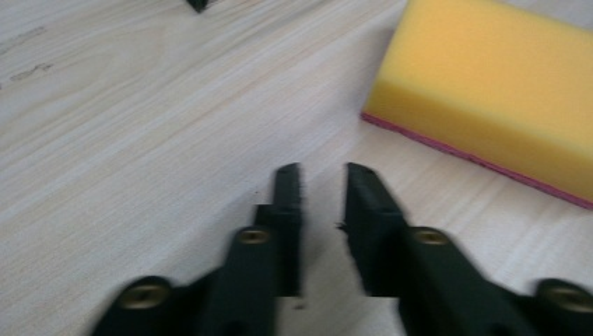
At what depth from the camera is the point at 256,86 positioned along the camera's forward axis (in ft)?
0.50

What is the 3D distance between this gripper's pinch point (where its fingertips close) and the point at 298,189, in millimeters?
30

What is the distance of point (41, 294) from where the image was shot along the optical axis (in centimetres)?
11.1

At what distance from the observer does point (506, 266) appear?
121 mm

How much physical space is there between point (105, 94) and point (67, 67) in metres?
0.03

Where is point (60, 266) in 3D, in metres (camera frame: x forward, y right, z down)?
(0.115, -0.090, 0.038)

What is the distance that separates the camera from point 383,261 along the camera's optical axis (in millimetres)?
78

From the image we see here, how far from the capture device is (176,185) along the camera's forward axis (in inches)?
5.12

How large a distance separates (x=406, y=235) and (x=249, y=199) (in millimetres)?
74

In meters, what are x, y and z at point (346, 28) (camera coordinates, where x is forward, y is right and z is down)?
(0.171, 0.028, -0.079)

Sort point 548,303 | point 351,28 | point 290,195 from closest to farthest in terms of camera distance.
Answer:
1. point 548,303
2. point 290,195
3. point 351,28

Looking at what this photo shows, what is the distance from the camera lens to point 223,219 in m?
0.12

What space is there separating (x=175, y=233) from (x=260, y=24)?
0.395ft

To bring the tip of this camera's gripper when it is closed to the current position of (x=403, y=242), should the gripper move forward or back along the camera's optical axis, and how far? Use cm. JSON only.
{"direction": "back", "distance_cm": 4.3}

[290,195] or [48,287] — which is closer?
[290,195]

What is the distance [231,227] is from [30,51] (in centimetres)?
14.4

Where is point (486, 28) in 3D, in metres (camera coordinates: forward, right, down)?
(0.135, 0.085, -0.063)

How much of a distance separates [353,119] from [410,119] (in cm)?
2.7

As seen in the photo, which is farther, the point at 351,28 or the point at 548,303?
the point at 351,28

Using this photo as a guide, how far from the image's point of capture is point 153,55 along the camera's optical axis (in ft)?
0.52

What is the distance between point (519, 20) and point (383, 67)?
7.5 cm

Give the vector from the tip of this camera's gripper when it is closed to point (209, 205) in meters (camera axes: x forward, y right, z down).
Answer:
(0.014, -0.046, 0.008)

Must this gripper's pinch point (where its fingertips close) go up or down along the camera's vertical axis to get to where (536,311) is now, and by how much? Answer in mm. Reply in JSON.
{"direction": "down", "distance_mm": 20}

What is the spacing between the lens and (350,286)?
0.382ft

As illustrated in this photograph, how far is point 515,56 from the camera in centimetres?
12.9

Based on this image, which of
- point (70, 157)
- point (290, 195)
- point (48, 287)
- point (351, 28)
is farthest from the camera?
point (351, 28)
